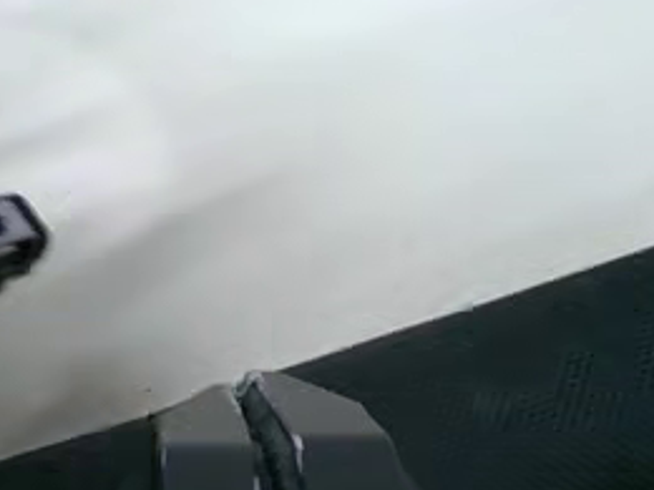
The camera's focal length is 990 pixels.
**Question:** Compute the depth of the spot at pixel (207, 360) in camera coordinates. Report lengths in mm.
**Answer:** 195 mm

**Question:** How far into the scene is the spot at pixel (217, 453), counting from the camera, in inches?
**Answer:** 2.9 in

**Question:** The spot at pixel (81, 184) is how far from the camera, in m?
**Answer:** 0.230 m

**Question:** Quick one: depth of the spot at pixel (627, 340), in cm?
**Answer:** 16.3 cm

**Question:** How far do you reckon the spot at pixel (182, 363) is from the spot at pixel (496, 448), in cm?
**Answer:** 6.9 cm

